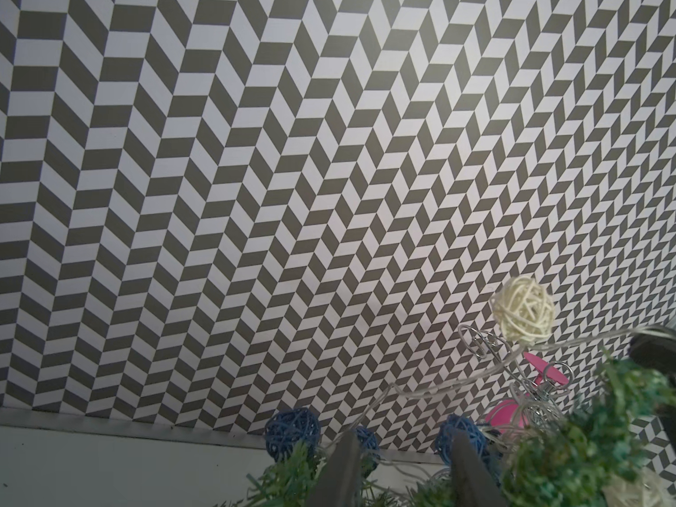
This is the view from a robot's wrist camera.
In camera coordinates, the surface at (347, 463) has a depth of 76 mm.
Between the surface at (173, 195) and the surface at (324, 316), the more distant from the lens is the surface at (324, 316).
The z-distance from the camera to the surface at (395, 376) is 511 mm.
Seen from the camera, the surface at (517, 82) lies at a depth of 333 mm.
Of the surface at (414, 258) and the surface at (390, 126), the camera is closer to the surface at (390, 126).
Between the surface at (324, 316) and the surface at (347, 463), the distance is 362 mm.
